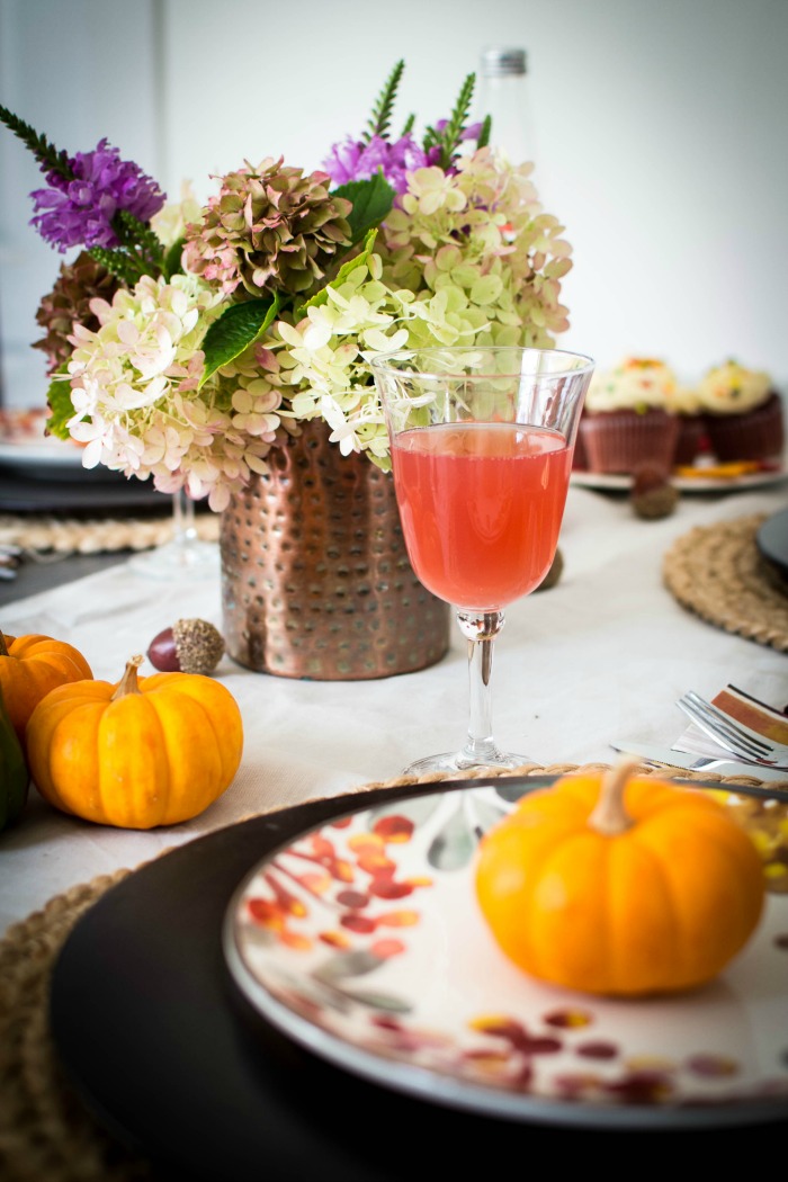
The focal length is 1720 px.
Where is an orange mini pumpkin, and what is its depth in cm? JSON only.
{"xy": [619, 885], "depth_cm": 52.9}
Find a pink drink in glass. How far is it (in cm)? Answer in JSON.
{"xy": [480, 507], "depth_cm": 75.2}
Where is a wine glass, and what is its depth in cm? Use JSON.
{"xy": [482, 491], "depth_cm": 75.0}
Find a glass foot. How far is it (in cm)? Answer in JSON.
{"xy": [467, 762], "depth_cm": 77.8}
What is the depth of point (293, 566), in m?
0.888
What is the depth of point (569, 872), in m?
0.531
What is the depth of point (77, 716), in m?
0.703
